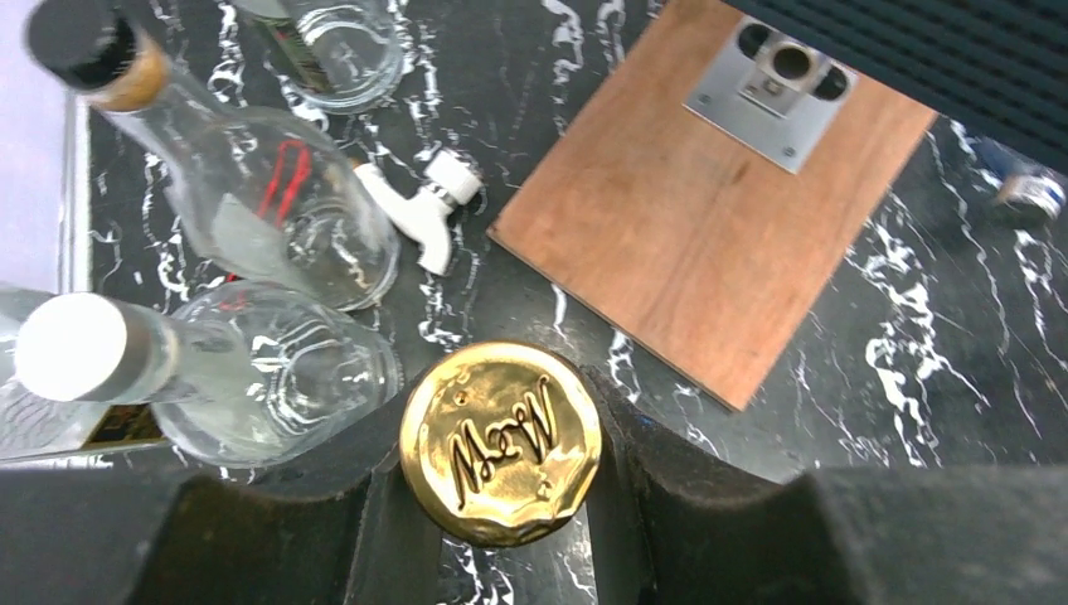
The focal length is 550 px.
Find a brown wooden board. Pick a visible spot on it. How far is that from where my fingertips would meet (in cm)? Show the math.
Where the fingertips would meet: pixel (515, 372), depth ≈ 14.9 cm
Brown wooden board: pixel (692, 238), depth ≈ 39.7 cm
Forward = object depth - fingertip depth = 39.7 - 14.9 = 24.8 cm
Right of the fingertips ≈ 12.5 cm
Down from the fingertips ≈ -6.8 cm
Straight-line distance = √(forward² + right² + down²) = √(24.8² + 12.5² + (-6.8)²) = 28.6 cm
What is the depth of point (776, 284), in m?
0.390
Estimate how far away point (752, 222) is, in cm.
39.9
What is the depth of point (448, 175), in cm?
38.6
